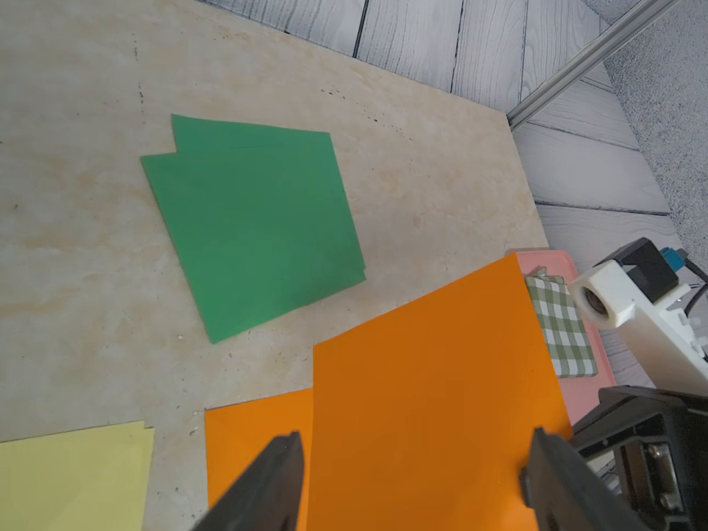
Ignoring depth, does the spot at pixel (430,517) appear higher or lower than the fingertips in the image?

lower

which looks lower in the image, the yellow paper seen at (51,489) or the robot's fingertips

the yellow paper seen at (51,489)

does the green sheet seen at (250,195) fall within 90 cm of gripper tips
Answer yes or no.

yes

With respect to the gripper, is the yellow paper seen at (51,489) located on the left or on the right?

left

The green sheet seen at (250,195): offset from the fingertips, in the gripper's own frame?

left: 17.3 cm; down: 6.3 cm; forward: 32.5 cm

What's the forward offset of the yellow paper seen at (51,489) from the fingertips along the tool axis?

~8.8 cm

